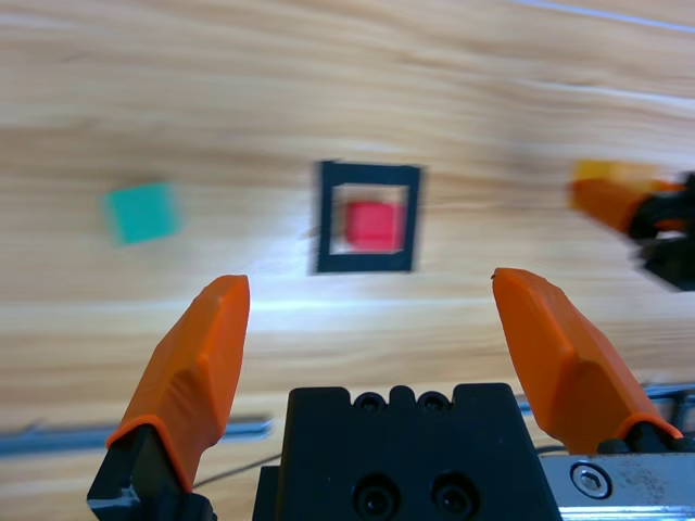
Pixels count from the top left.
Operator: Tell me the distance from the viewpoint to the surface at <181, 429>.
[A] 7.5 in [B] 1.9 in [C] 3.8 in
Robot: C
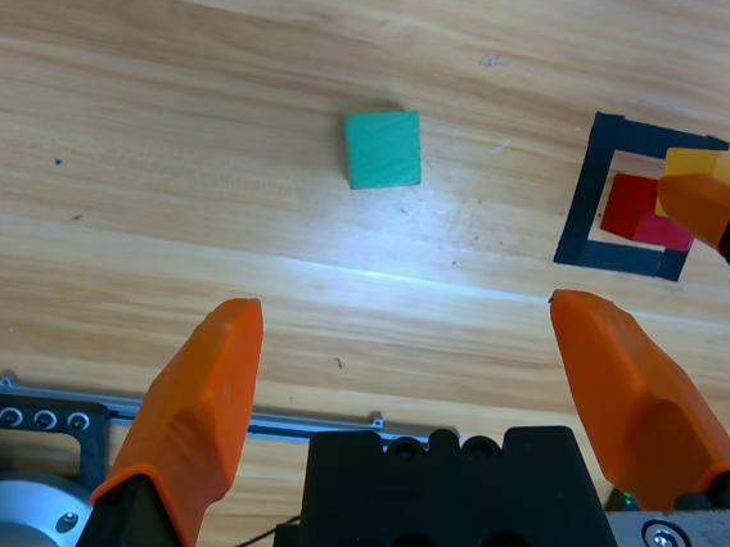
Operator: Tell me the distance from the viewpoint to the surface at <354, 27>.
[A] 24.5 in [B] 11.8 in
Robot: B
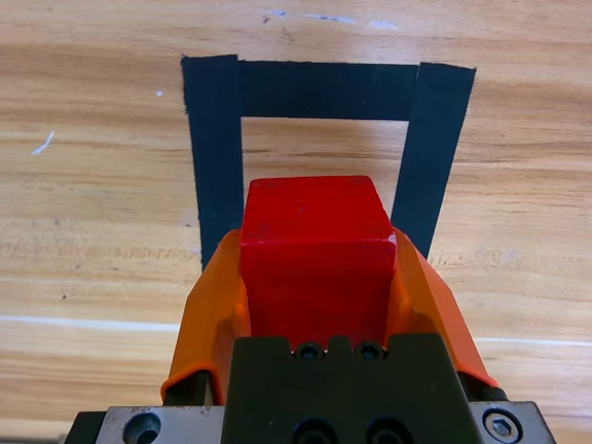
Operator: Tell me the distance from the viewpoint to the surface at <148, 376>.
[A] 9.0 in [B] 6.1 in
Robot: A
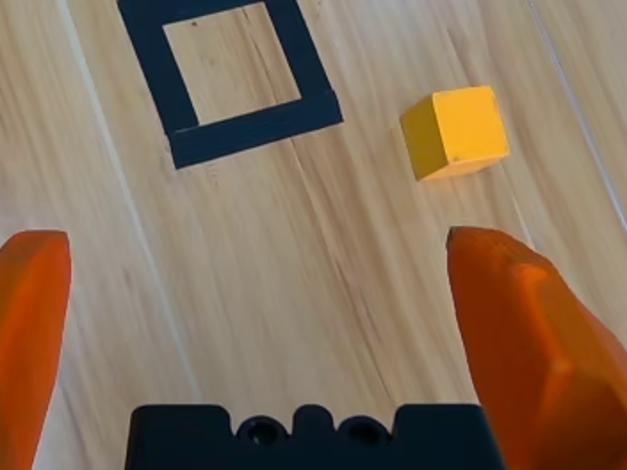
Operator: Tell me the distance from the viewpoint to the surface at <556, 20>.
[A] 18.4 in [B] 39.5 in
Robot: A
